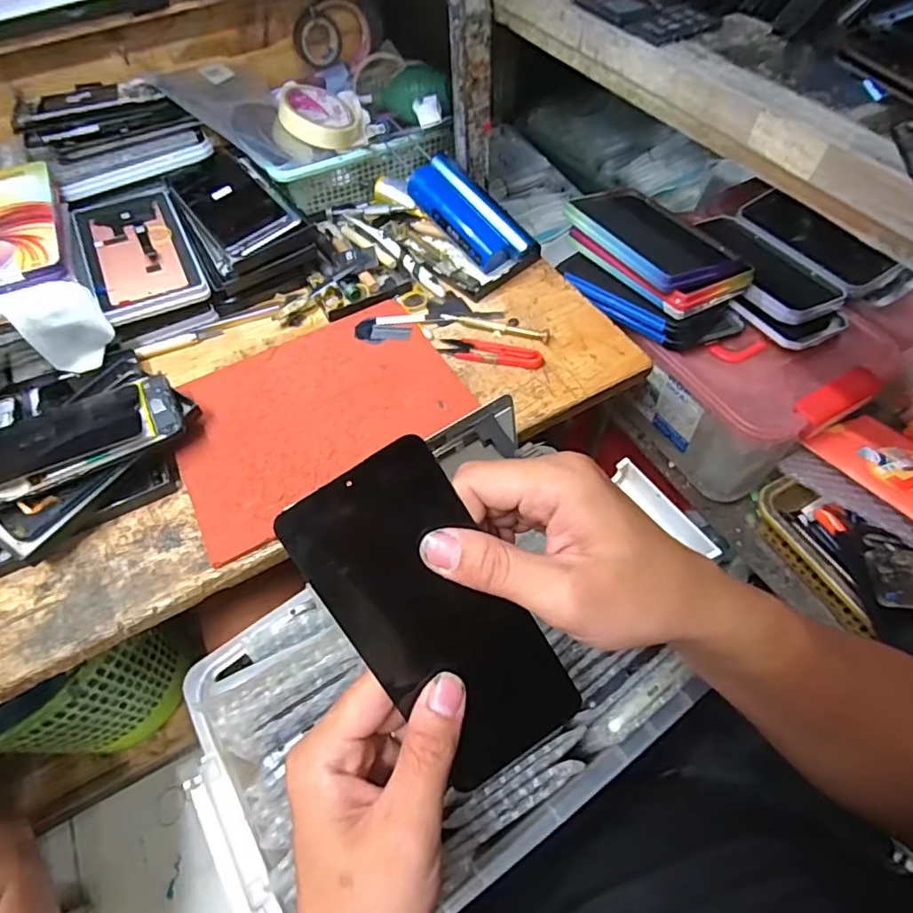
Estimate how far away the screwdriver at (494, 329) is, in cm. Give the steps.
Edge pixels: (449, 319), (550, 337)
Actual size across the view: about 10.3 cm
Apparent size = sqrt((550 - 449)^2 + (337 - 319)^2) = 103 px
Focal length: about 560 px
Distance from the camera = focal length * actual size / apparent size = 560 * 10.3 / 103 = 56.0 cm
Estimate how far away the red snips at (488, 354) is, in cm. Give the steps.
Edge pixels: (433, 344), (544, 360)
Actual size across the view: about 11.0 cm
Apparent size = sqrt((544 - 433)^2 + (360 - 344)^2) = 112 px
Distance from the camera = focal length * actual size / apparent size = 560 * 11.0 / 112 = 55.0 cm
